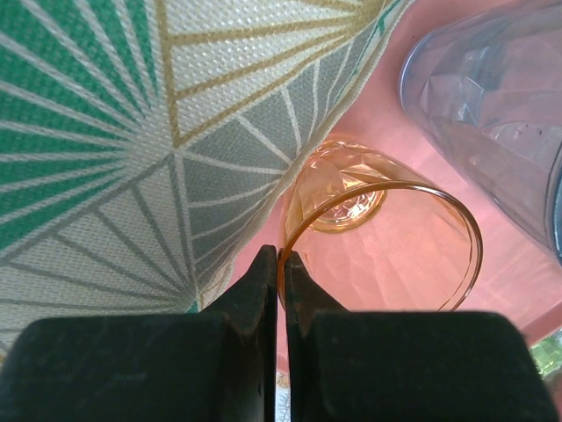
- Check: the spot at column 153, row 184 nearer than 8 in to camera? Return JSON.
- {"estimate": true}
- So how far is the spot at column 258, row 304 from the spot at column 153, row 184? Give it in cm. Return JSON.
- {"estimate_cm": 4.2}
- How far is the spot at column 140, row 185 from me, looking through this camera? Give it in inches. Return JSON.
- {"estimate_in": 3.5}
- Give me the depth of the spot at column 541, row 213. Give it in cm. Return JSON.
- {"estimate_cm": 8.2}
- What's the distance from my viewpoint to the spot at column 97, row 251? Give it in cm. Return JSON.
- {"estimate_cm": 9.8}
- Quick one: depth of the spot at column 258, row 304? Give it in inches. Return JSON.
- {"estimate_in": 3.3}
